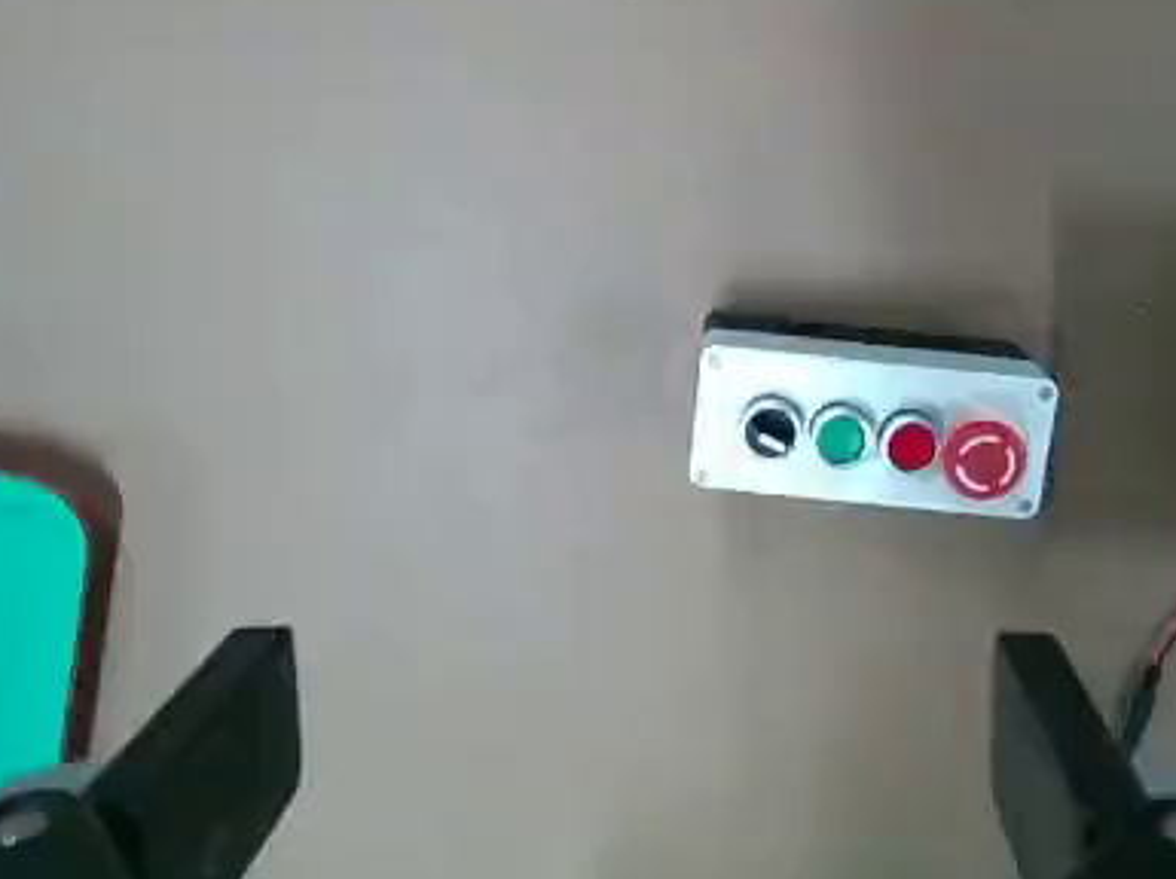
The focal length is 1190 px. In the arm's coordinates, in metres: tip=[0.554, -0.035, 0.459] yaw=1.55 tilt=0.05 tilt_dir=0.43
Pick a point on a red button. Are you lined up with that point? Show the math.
Red button: at (988, 456)
Spot straight below the gripper: (695, 210)
Error right in the picture ≈ 0.136 m
Error up in the picture ≈ -0.105 m
Picture right, in the arm's axes = (cos(yaw), sin(yaw)) = (cos(1.55), sin(1.55)) = (0.021, 1.000)
Picture up, in the arm's axes = (-sin(yaw), cos(yaw)) = (-1.000, 0.021)
Move = error right · picture right + error up · picture up = 0.136 · (0.021, 1.000) + (-0.105) · (-1.000, 0.021) = (0.108, 0.134) m
Target = tip + move = (0.554, -0.035) + (0.108, 0.134) = (0.662, 0.099) m
Distance to move = √(0.108² + 0.134²) = 0.172 m
Lined up (within 0.02 m)? 0.172 ≥ 0.02, so no
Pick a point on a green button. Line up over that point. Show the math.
Green button: at (844, 434)
Spot straight below the gripper: (695, 210)
Error right in the picture ≈ 0.070 m
Error up in the picture ≈ -0.097 m
Picture right, in the arm's axes = (cos(yaw), sin(yaw)) = (cos(1.55), sin(1.55)) = (0.021, 1.000)
Picture up, in the arm's axes = (-sin(yaw), cos(yaw)) = (-1.000, 0.021)
Move = error right · picture right + error up · picture up = 0.070 · (0.021, 1.000) + (-0.097) · (-1.000, 0.021) = (0.098, 0.068) m
Target = tip + move = (0.554, -0.035) + (0.098, 0.068) = (0.652, 0.033) m
Distance to move = √(0.098² + 0.068²) = 0.119 m
Lined up before moving (within 0.02 m)? 0.119 ≥ 0.02, so no
